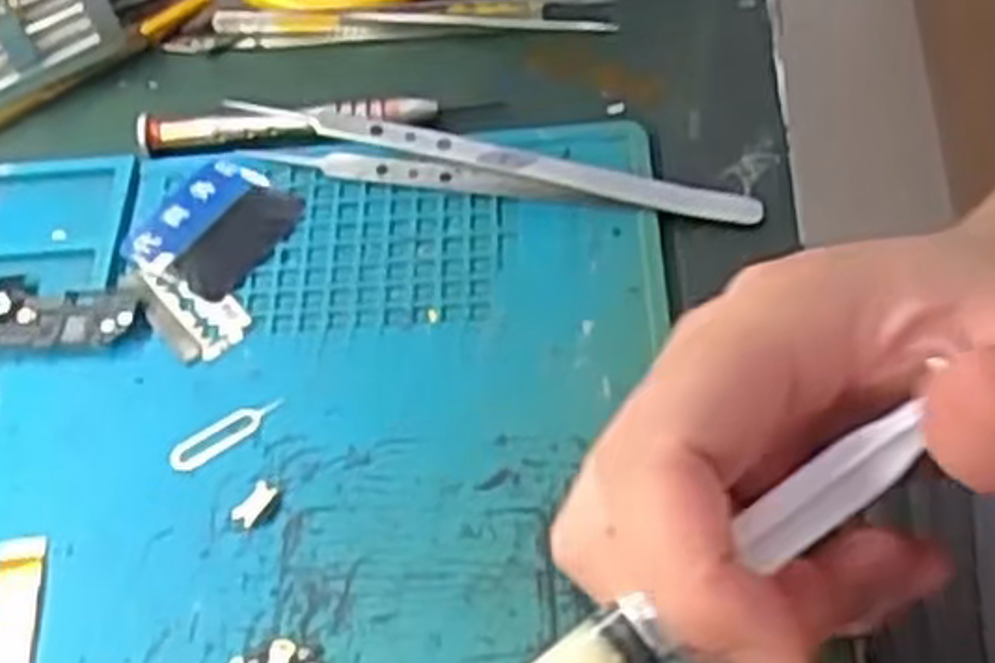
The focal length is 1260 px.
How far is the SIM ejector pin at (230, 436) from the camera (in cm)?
33.3
